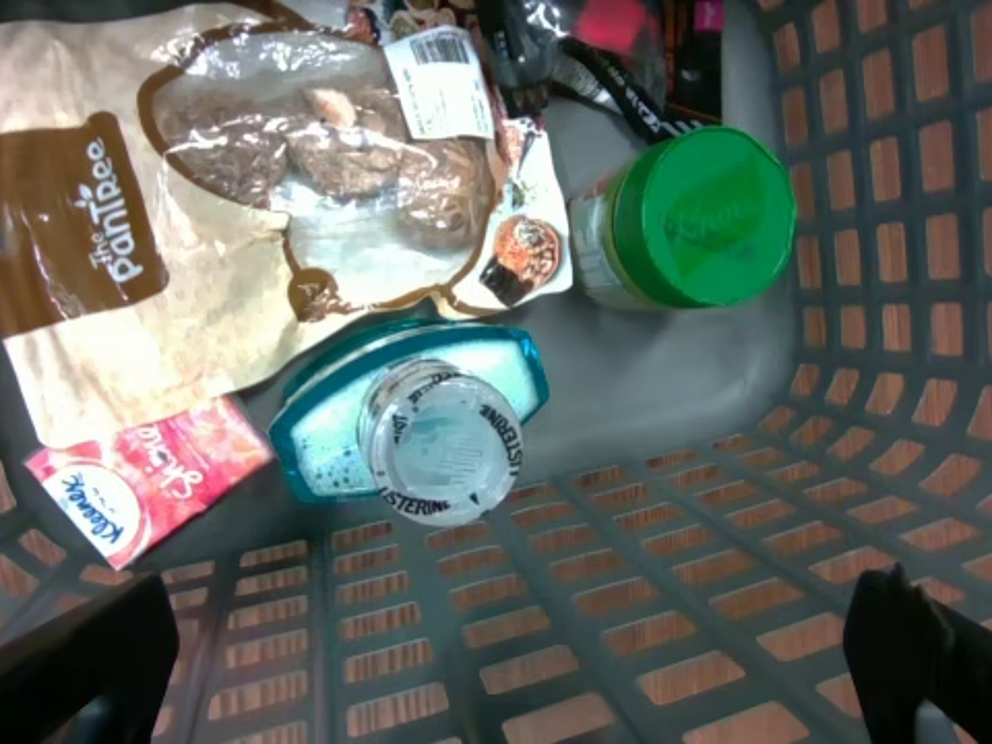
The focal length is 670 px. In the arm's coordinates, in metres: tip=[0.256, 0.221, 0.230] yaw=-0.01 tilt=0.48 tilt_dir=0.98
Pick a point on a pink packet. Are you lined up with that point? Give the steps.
Pink packet: pixel (143, 476)
Going straight down, the gripper lands at: (453, 531)
Gap right in the picture ≈ -0.090 m
Gap up in the picture ≈ -0.016 m (measured in the arm's xy plane; from this camera angle, the point appears above the landing spot)
Picture right, in the arm's axes = (cos(yaw), sin(yaw)) = (cos(-0.01), sin(-0.01)) = (1.000, -0.010)
Picture up, in the arm's axes = (-sin(yaw), cos(yaw)) = (0.010, 1.000)
Move = gap right × picture right + gap up × picture up = -0.090 × (1.000, -0.010) + (-0.016) × (0.010, 1.000) = (-0.090, -0.015) m
New position = tip + move = (0.256, 0.221) + (-0.090, -0.015) = (0.166, 0.206) m
Length of the move = √((-0.090)² + (-0.015)²) = 0.091 m
Lined up (within 0.02 m)? 0.091 ≥ 0.02, so no
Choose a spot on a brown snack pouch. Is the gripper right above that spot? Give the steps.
Brown snack pouch: pixel (122, 207)
Going straight down, the gripper lands at: (453, 531)
Gap right in the picture ≈ -0.094 m
Gap up in the picture ≈ 0.082 m
Picture right, in the arm's axes = (cos(yaw), sin(yaw)) = (cos(-0.01), sin(-0.01)) = (1.000, -0.010)
Picture up, in the arm's axes = (-sin(yaw), cos(yaw)) = (0.010, 1.000)
Move = gap right × picture right + gap up × picture up = -0.094 × (1.000, -0.010) + 0.082 × (0.010, 1.000) = (-0.093, 0.083) m
New position = tip + move = (0.256, 0.221) + (-0.093, 0.083) = (0.163, 0.304) m
Length of the move = √((-0.093)² + 0.083²) = 0.125 m
Lined up (within 0.02 m)? 0.125 ≥ 0.02, so no
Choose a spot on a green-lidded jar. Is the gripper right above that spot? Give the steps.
Green-lidded jar: pixel (689, 215)
Going straight down, the gripper lands at: (453, 531)
Gap right in the picture ≈ 0.103 m
Gap up in the picture ≈ 0.082 m
Picture right, in the arm's axes = (cos(yaw), sin(yaw)) = (cos(-0.01), sin(-0.01)) = (1.000, -0.010)
Picture up, in the arm's axes = (-sin(yaw), cos(yaw)) = (0.010, 1.000)
Move = gap right × picture right + gap up × picture up = 0.103 × (1.000, -0.010) + 0.082 × (0.010, 1.000) = (0.104, 0.081) m
New position = tip + move = (0.256, 0.221) + (0.104, 0.081) = (0.360, 0.302) m
Length of the move = √(0.104² + 0.081²) = 0.132 m
Lined up (within 0.02 m)? 0.132 ≥ 0.02, so no
